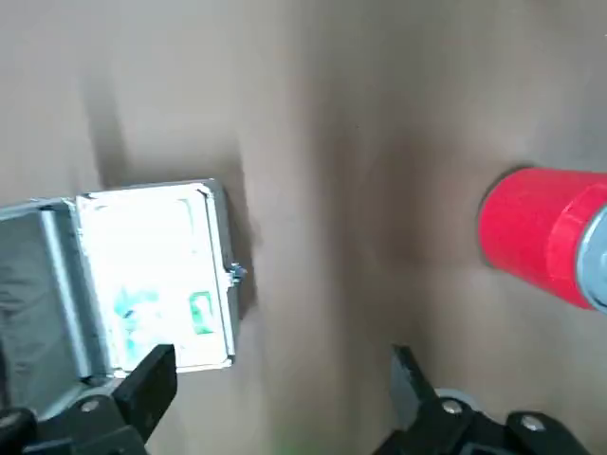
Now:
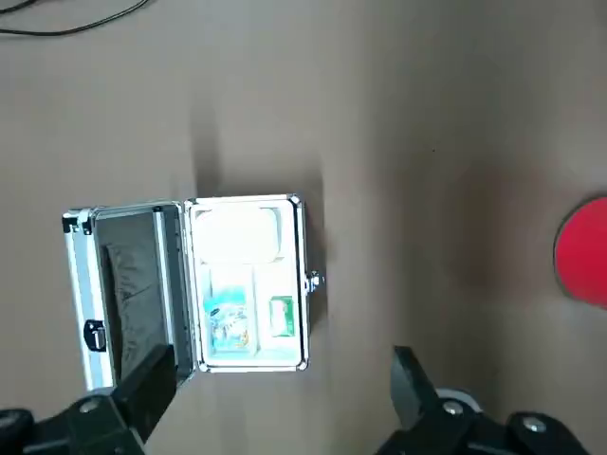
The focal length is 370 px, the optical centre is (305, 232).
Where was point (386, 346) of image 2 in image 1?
[320, 329]
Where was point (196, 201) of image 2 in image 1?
[92, 196]
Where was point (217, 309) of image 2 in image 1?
[132, 311]
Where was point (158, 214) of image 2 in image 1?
[48, 213]
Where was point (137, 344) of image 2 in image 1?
[29, 365]
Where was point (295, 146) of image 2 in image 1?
[208, 126]
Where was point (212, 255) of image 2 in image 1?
[119, 254]
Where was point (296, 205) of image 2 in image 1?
[206, 195]
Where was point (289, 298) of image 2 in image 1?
[208, 293]
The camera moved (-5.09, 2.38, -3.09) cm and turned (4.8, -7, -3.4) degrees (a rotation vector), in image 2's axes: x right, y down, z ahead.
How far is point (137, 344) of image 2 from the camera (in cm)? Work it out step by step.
Match in image 1: (29, 365)
Lens distortion: small
Corrected for the turn = (29, 365) rotated by (-4.8, 7, 3.4) degrees = (79, 374)
Shift in x = 79 - 137 = -58 px
Pixels from centre = 79 - 305 = -226 px
Depth = (focal length * move right - pixels from centre * move ahead) / shift = (370 * (-5.09) - (-226) * (-3.09)) / (-58) = (-1883.3 - 698.34) / (-58) = -2581.64 / (-58) = 44.5 cm
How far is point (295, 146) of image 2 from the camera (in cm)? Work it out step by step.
Match in image 1: (208, 126)
Lens distortion: small
Corrected for the turn = (208, 126) rotated by (-4.8, 7, 3.4) degrees = (262, 157)
Shift in x = 262 - 295 = -33 px
Pixels from centre = 262 - 305 = -43 px
Depth = (focal length * move right - pixels from centre * move ahead) / shift = (370 * (-5.09) - (-43) * (-3.09)) / (-33) = (-1883.3 - 132.87) / (-33) = -2016.17 / (-33) = 61.1 cm
